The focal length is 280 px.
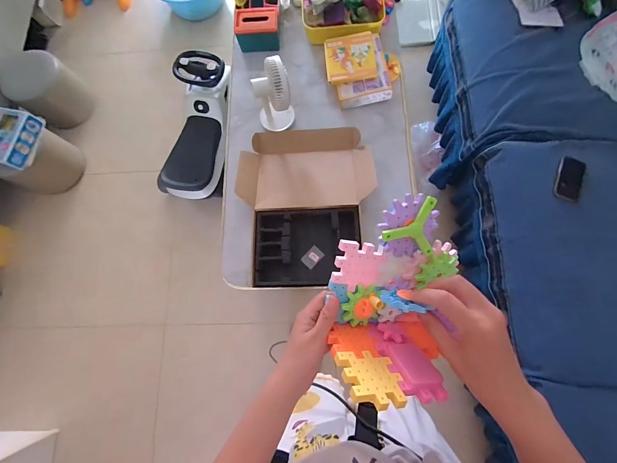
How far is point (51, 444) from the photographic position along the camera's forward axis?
4.010 ft

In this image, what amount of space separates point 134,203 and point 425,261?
1.578 meters

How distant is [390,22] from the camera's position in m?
1.183

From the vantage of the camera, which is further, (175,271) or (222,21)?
(222,21)

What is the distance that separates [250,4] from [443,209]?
1210 millimetres

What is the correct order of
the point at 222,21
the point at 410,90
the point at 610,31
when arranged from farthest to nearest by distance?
the point at 222,21 → the point at 410,90 → the point at 610,31

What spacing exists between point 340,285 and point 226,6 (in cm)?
214.0

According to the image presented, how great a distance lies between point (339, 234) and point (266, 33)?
883 millimetres

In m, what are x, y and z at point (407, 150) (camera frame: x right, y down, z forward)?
(0.373, -0.307, 1.054)

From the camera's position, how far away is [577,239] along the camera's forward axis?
3.083ft

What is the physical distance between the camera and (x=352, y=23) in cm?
108.2

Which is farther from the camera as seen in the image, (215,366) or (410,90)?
(410,90)

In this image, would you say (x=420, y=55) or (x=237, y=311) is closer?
(x=237, y=311)

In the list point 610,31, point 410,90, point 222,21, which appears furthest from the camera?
point 222,21

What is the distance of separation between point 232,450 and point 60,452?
1568 mm

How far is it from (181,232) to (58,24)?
1698 millimetres

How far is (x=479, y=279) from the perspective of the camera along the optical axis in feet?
3.494

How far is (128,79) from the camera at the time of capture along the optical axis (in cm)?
158.2

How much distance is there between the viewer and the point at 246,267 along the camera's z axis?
101.9 centimetres

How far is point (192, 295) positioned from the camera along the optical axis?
1334 millimetres

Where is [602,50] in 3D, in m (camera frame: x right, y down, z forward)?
(1.122, -0.692, 1.064)

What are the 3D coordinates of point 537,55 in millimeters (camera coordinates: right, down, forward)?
(855, -657, 1041)

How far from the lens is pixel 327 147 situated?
41.86 inches
